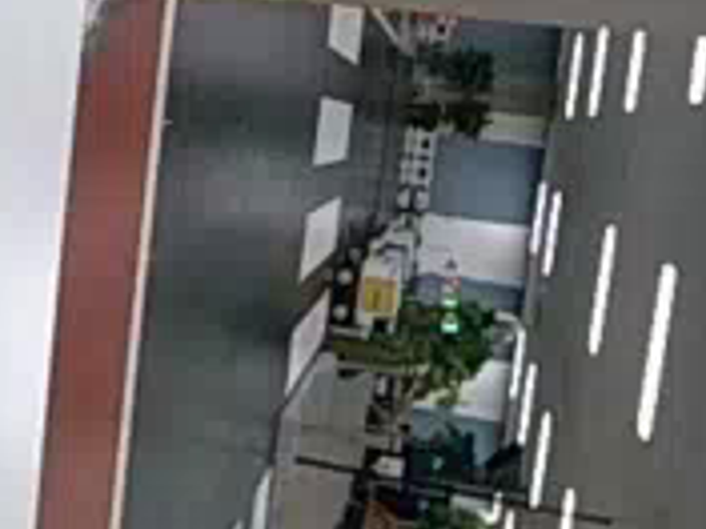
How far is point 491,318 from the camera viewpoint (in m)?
10.349

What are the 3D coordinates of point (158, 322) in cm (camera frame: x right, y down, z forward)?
(-78.9, 23.2, 350.1)

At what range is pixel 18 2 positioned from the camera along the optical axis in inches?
19.93

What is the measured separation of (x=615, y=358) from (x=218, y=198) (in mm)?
4744

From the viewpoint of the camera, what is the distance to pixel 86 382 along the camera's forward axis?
111.15 inches

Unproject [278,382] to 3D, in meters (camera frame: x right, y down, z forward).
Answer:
(-0.562, 0.864, 6.533)

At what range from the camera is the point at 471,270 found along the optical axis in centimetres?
1193.3

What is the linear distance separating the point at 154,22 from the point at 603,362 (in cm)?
626.2

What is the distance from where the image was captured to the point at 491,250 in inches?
467.95

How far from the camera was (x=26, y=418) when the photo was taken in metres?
0.617

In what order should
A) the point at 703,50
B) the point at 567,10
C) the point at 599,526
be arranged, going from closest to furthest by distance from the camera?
the point at 567,10 < the point at 703,50 < the point at 599,526

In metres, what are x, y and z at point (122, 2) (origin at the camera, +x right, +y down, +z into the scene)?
(-0.725, -0.824, 2.617)

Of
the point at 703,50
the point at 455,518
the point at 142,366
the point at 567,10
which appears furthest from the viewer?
the point at 455,518

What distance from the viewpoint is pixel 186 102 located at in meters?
3.421

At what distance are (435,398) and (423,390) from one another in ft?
0.548

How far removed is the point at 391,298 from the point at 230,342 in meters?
4.354

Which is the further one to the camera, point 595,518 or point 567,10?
point 595,518

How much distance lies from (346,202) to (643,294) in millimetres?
3196

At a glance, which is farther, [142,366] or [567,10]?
[142,366]

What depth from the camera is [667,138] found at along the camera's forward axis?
6.897m

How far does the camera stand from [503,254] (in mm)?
11864

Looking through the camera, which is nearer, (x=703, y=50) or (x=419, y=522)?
(x=703, y=50)

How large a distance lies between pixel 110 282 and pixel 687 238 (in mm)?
4423
